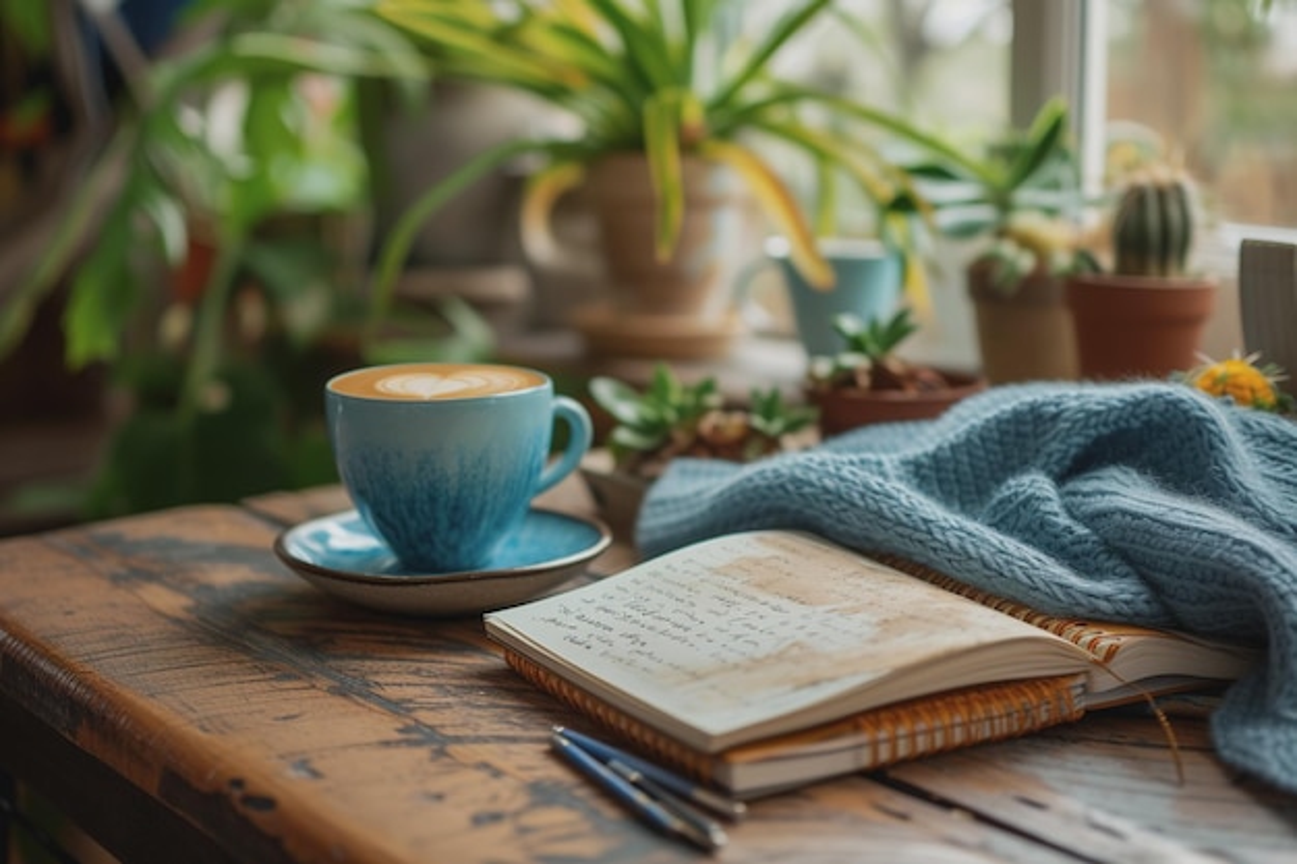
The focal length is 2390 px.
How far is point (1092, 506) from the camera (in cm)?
100.3
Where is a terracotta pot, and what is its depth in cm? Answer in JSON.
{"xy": [889, 402], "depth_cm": 123.1}
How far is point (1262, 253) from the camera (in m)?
1.135
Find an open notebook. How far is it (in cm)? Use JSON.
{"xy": [827, 661], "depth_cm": 91.2}
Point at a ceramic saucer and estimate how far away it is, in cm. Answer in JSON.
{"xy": [452, 591], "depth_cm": 105.0}
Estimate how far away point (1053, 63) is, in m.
1.542
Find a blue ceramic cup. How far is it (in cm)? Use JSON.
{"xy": [448, 454], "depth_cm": 105.5}
